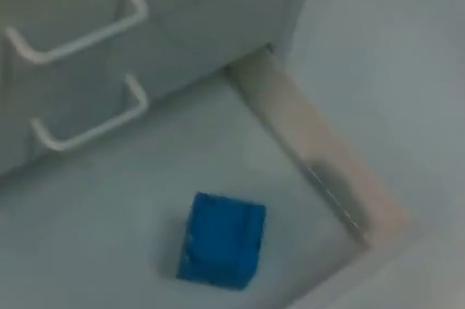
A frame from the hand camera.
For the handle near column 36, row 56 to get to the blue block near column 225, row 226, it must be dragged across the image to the right.
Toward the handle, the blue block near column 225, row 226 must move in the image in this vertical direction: up.
